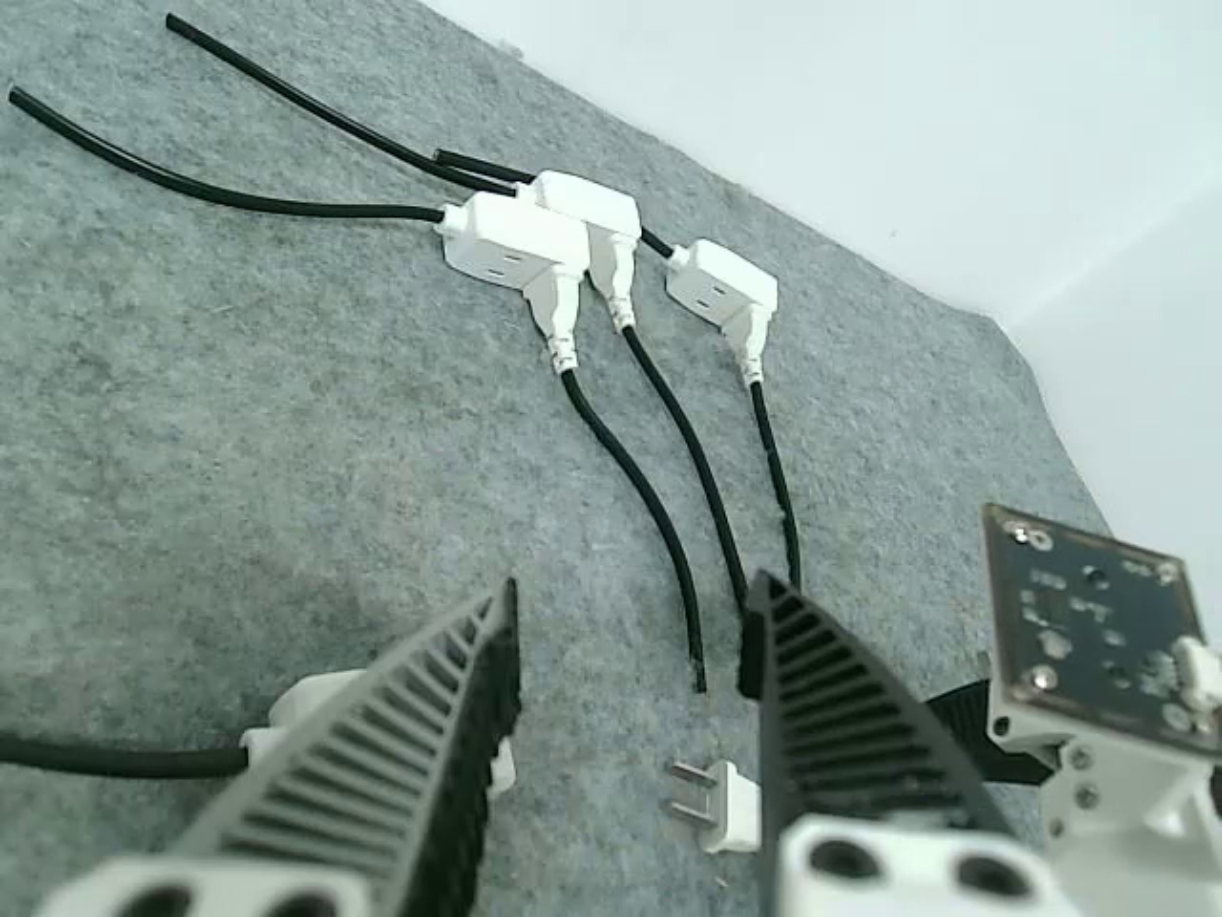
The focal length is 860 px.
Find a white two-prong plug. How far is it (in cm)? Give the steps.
Position in the image: (728, 820)
Edges: (712, 767), (715, 853)
Size in pixels = √((715 − 712)² + (853 − 767)²) = 86 px
Actual size ≈ 2.5 cm
Depth = focal length × actual size / size in pixels = 860 × 2.5 / 86 = 25.0 cm
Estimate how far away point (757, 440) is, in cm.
39.5
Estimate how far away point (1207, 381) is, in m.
0.628
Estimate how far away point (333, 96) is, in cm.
33.6
